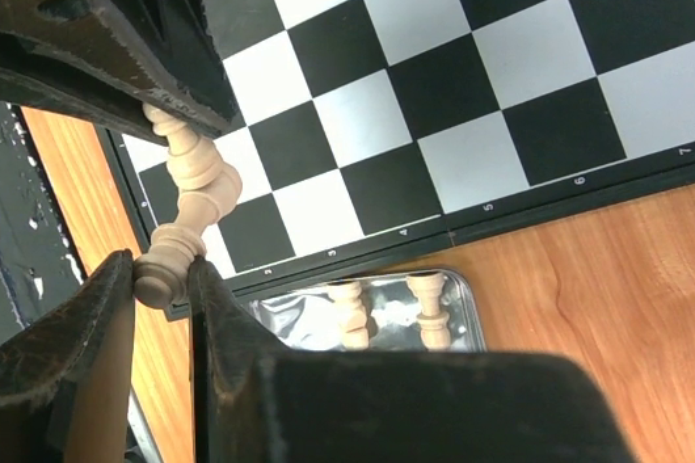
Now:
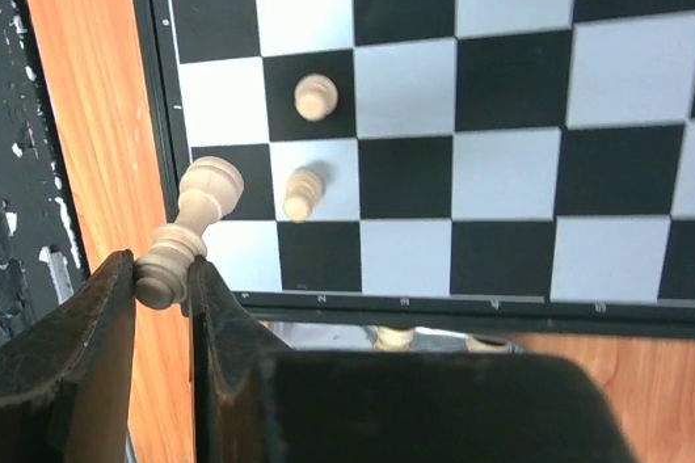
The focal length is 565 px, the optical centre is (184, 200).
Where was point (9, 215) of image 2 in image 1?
[36, 281]
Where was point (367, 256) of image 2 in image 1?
[289, 221]
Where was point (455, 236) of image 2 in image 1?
[348, 181]
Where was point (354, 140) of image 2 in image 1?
[246, 128]
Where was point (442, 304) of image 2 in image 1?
[362, 246]
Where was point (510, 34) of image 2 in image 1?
[321, 14]
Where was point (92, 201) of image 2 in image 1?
[91, 249]
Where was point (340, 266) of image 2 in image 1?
[272, 237]
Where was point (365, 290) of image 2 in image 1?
[297, 253]
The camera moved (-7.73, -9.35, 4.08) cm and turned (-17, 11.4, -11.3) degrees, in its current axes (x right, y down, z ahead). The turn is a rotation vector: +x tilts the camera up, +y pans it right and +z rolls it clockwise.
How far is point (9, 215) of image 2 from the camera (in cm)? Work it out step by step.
Same point in image 1: (36, 281)
Lens distortion: small
With the camera's turn undone = (36, 281) rotated by (17, -11.4, 11.3) degrees = (-92, 67)
Shift in y = 67 - 215 = -148 px
Pixels from centre = 67 - 200 = -133 px
Depth = (focal length * move down - pixels from centre * move ahead) / shift = (565 * (-9.35) - (-133) * 4.08) / (-148) = (-5282.75 - (-542.64)) / (-148) = -4740.11 / (-148) = 32.0 cm
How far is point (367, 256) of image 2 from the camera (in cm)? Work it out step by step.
Same point in image 1: (289, 221)
Lens distortion: small
With the camera's turn undone = (289, 221) rotated by (17, -11.4, 11.3) degrees = (187, 61)
Shift in y = 61 - 256 = -195 px
Pixels from centre = 61 - 200 = -139 px
Depth = (focal length * move down - pixels from centre * move ahead) / shift = (565 * (-9.35) - (-139) * 4.08) / (-195) = (-5282.75 - (-567.12)) / (-195) = -4715.63 / (-195) = 24.2 cm
